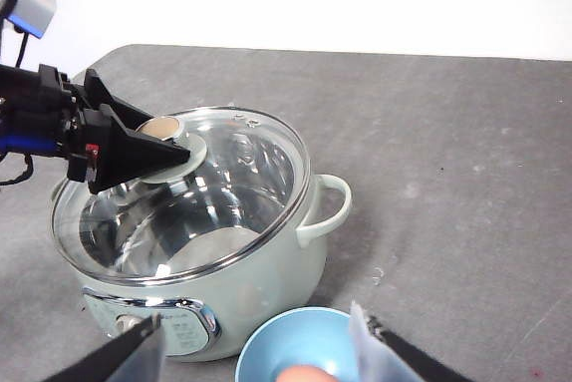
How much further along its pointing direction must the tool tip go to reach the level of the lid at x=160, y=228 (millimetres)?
366 millimetres
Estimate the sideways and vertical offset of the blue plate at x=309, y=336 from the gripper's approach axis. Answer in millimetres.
right: 43 millimetres, down: 153 millimetres
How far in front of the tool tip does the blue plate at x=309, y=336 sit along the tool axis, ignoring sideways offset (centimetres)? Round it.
22 centimetres
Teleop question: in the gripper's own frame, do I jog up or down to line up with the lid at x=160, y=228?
down
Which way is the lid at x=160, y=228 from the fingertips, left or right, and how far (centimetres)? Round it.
left: 11 centimetres
